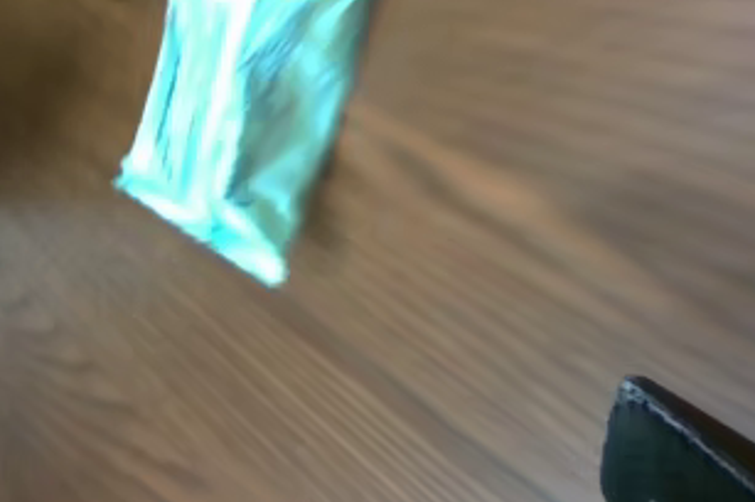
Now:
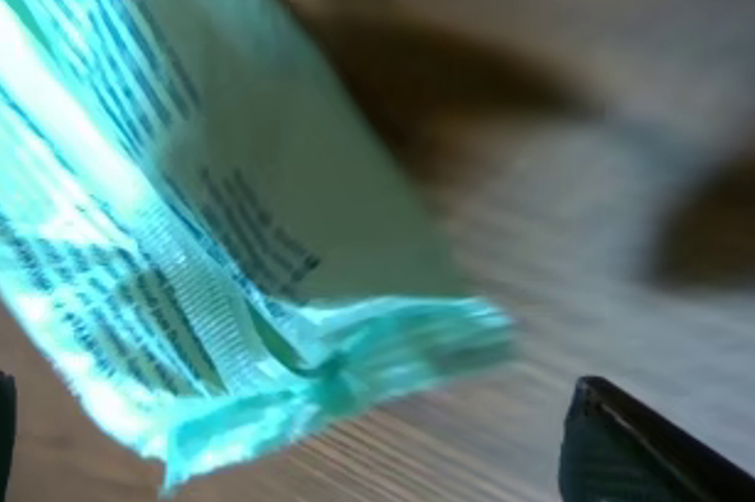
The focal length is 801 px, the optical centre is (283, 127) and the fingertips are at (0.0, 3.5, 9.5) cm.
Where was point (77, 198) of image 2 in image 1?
[194, 118]
